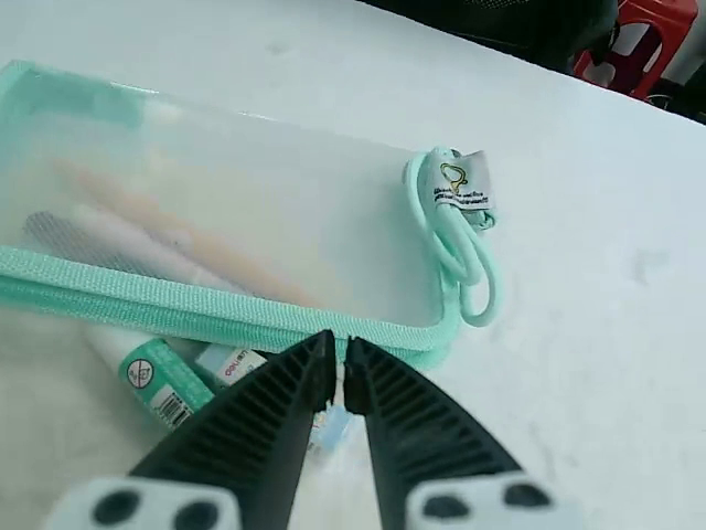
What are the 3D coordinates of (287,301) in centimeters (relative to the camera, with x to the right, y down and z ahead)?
(-3.3, 1.6, 21.9)

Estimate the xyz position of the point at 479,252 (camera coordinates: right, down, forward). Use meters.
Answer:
(0.049, -0.006, 0.212)

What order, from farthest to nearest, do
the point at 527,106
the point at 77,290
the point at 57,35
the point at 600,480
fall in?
the point at 527,106 → the point at 57,35 → the point at 600,480 → the point at 77,290

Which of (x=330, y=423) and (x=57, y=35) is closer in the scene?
(x=330, y=423)

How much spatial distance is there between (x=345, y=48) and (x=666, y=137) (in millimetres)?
257

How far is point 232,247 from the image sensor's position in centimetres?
22.6

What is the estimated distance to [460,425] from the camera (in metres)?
0.10

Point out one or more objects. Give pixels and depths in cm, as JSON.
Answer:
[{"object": "small white tag", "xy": [463, 182], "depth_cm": 22.2}]

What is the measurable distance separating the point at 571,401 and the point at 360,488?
0.354 feet

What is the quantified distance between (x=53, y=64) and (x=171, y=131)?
7.5 cm

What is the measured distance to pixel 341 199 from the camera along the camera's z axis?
0.857 ft

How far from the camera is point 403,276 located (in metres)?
0.24

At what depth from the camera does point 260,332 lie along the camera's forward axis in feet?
0.58

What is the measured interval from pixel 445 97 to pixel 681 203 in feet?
0.58

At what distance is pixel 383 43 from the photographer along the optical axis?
1.169 feet

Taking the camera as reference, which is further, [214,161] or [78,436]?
[214,161]

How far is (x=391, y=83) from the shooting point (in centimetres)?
33.2

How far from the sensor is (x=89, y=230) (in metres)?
0.21
